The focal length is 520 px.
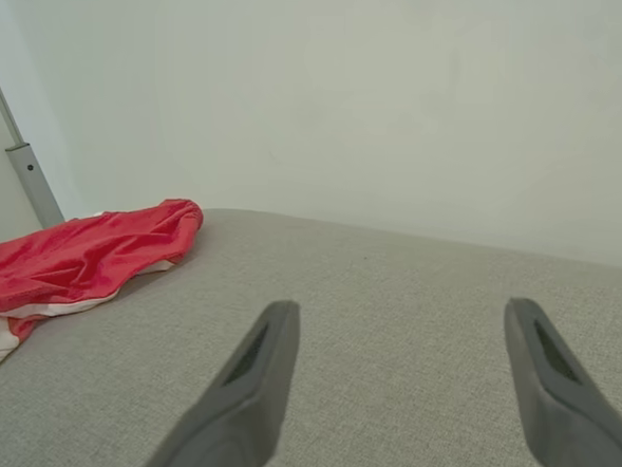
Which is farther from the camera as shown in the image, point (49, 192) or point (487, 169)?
point (49, 192)

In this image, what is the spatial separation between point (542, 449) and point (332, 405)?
214mm

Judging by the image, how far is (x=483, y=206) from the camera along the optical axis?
0.576m

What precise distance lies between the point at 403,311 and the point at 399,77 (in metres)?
0.331

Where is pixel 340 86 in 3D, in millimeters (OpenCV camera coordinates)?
(36, -178, 642)

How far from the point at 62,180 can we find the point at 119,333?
864 mm

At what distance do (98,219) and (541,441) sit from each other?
55.1 centimetres

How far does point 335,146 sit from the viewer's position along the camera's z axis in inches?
26.86

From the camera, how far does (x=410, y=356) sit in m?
0.302

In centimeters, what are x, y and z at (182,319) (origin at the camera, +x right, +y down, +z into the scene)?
(-9.2, 6.3, 40.2)

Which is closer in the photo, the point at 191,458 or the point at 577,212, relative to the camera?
the point at 191,458

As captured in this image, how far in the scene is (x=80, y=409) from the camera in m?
0.334

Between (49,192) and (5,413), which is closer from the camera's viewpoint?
(5,413)

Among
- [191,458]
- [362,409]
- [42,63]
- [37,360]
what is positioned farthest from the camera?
[42,63]

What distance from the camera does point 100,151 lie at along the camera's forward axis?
1036 millimetres

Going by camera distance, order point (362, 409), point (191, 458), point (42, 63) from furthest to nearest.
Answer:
1. point (42, 63)
2. point (362, 409)
3. point (191, 458)

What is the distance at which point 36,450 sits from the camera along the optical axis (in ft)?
1.032

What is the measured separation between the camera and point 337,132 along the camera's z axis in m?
0.672

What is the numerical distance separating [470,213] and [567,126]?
15.3 centimetres

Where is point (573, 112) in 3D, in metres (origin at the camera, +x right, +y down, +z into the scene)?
(0.253, -0.119, 0.472)

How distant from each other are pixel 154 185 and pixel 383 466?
31.98 inches

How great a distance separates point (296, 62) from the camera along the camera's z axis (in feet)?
2.201

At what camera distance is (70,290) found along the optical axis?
0.467m
